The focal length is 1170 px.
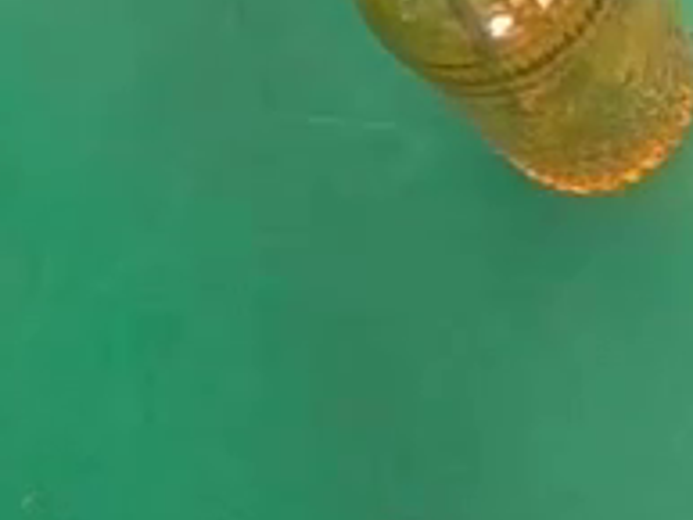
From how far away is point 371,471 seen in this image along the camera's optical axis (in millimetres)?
360

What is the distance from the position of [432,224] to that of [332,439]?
0.249ft

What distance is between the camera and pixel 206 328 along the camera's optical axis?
0.413 metres

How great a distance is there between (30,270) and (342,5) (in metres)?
0.155

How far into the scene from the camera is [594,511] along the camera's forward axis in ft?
1.044

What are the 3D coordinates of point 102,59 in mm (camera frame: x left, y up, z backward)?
(89, 75, -474)

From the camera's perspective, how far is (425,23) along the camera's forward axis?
0.239 m

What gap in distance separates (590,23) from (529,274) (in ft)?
0.374

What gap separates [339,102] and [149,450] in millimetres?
136

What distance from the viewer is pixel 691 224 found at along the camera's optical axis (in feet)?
1.082

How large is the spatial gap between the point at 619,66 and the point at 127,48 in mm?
243

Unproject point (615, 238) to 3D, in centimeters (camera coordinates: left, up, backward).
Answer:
(-8.1, 0.7, -34.1)

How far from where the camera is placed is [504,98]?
0.259 m

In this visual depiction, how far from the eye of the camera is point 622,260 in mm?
338

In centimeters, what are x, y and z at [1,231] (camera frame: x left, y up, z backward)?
(12.8, 0.9, -47.7)

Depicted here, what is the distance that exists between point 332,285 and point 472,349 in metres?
0.058

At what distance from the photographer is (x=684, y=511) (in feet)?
0.998

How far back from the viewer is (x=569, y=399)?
0.333 m
